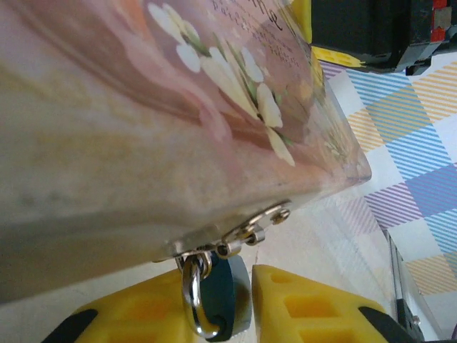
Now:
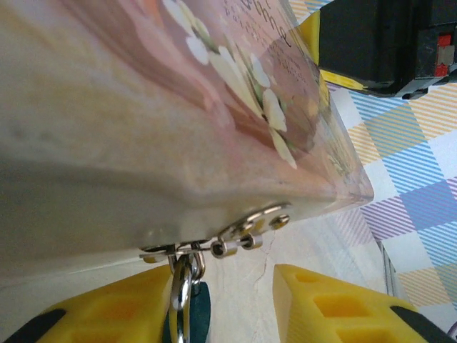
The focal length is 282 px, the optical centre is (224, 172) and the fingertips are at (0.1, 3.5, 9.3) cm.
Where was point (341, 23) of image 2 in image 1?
out of view
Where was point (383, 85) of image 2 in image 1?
[380, 59]
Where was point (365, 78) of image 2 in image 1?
[361, 51]
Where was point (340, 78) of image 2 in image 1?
[336, 55]
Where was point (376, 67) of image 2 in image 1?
[371, 37]
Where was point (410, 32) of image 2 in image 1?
out of view
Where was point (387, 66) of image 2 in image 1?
[382, 36]
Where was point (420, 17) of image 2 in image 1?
out of view
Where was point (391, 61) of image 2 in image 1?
[387, 30]
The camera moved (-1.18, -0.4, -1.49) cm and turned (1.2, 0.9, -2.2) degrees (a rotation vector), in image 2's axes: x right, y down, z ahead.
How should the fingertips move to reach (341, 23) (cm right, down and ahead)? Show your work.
Same point in image 1: out of view, so can't triangulate
Depth by eye ≈ 17.1 cm
Right of the camera ≈ 7.2 cm
Down from the camera ≈ -9.2 cm
Offset = (right, down, depth) − fingertips = (7.2, -9.2, 17.1) − (0.1, 3.5, 9.3) = (7.1, -12.7, 7.8) cm
Would the fingertips close on that exact spot? no
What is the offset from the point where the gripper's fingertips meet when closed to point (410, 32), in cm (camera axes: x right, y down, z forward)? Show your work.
Same point in image 1: out of view, so can't triangulate
Depth by eye ≈ 15.6 cm
Right of the camera ≈ 10.5 cm
Down from the camera ≈ -7.9 cm
Offset = (right, down, depth) − fingertips = (10.5, -7.9, 15.6) − (0.1, 3.5, 9.3) = (10.4, -11.4, 6.3) cm
Would the fingertips close on that exact spot? no
